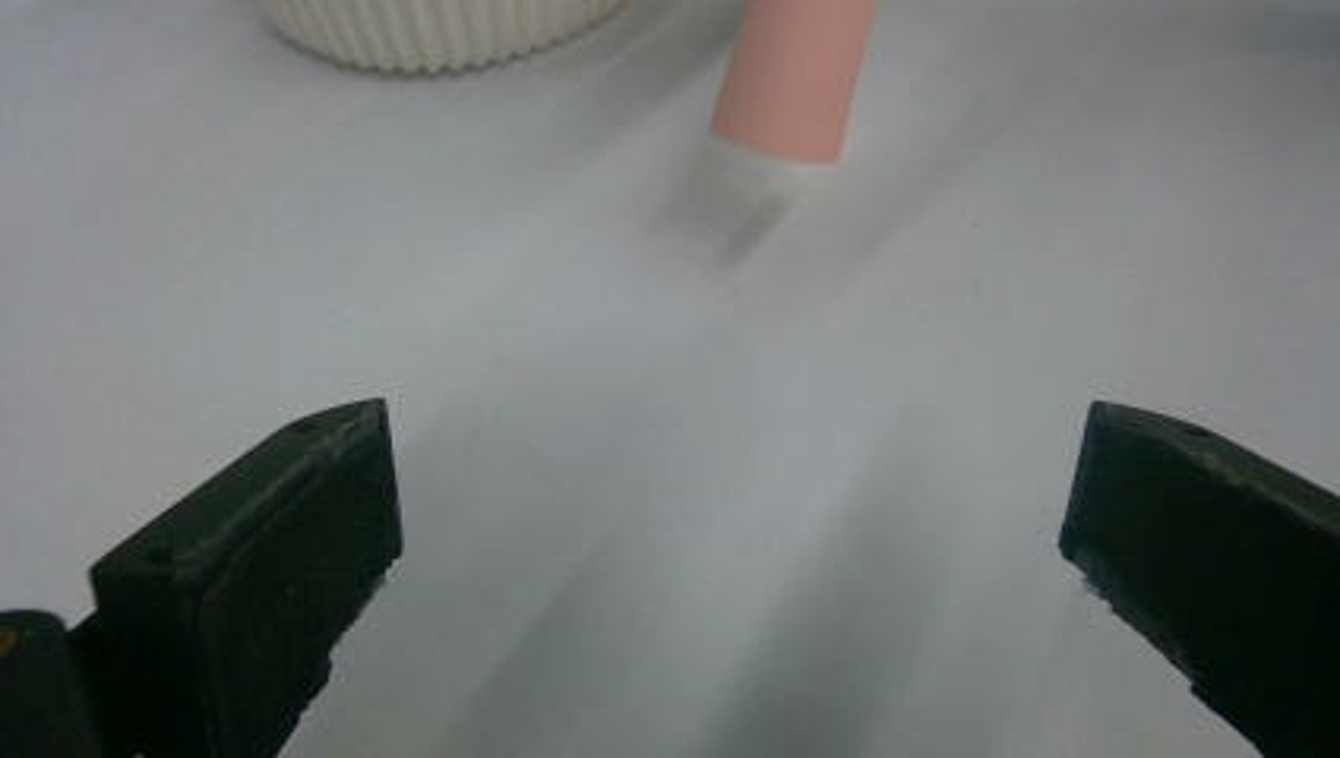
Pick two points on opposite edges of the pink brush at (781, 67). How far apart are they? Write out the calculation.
True size ≈ 2.7 cm
Endpoints: (735, 57), (855, 85)
Size in the image = √((855 - 735)² + (85 - 57)²) = 123 px
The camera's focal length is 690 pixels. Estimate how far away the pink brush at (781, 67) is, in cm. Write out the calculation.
Depth = focal length · true size / size in the image = 690 · 2.7 / 123 = 15.1 cm
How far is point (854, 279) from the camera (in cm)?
17.9
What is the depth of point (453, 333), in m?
0.16
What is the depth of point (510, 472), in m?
0.14
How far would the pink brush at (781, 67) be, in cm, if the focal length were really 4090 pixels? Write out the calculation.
Depth = focal length · true size / size in the image = 4090 · 2.7 / 123 = 89.8 cm
